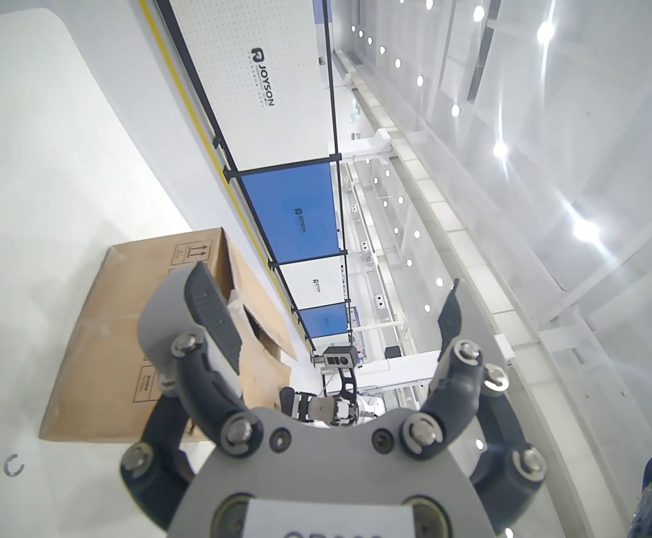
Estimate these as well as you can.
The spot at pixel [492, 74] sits 18 ft from the camera.
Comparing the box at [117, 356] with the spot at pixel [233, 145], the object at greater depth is the spot at pixel [233, 145].
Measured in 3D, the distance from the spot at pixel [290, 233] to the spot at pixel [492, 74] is 22 ft.
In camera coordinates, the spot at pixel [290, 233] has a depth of 10 ft.
